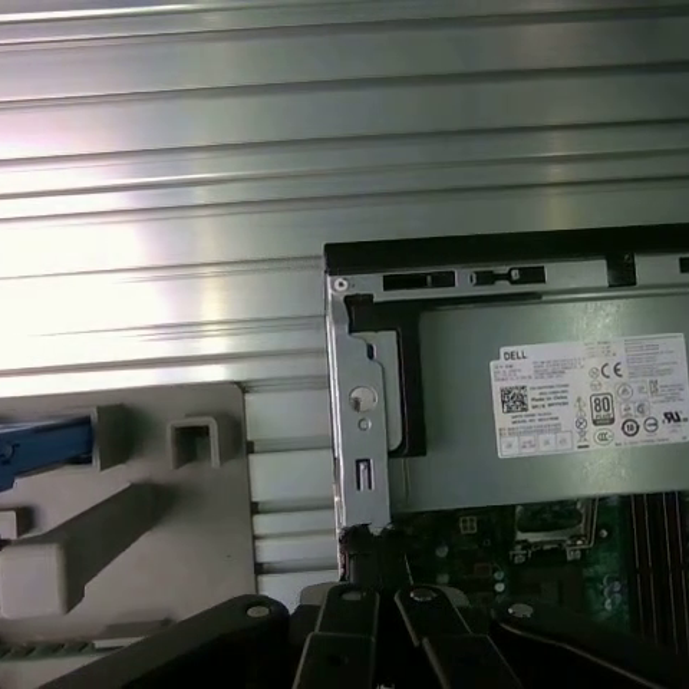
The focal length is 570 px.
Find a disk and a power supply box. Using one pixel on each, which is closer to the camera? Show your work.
Disk: pixel (7, 448), depth ≈ 24.2 cm
Power supply box: pixel (553, 431), depth ≈ 21.6 cm
Comparison: 21.6 < 24.2
Closer: power supply box
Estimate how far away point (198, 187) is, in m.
0.375
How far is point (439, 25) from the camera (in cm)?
38.2
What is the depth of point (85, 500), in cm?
35.9
